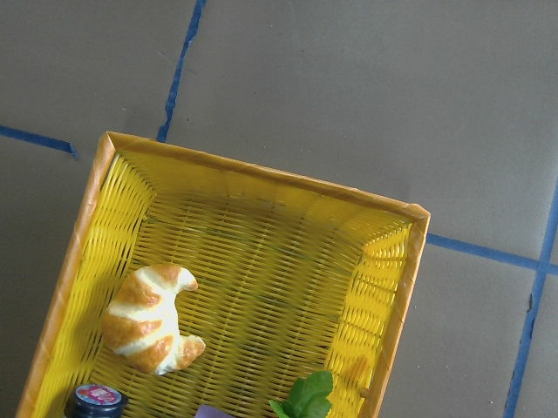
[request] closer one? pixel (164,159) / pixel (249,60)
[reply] Pixel (164,159)
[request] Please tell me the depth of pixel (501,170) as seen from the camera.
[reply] Approx. 40.7cm
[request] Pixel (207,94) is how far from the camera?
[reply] Approx. 41.5cm
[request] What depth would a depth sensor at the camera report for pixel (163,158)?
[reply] Approx. 34.8cm
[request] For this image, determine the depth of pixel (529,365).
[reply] Approx. 39.4cm
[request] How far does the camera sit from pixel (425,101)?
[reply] Approx. 41.2cm
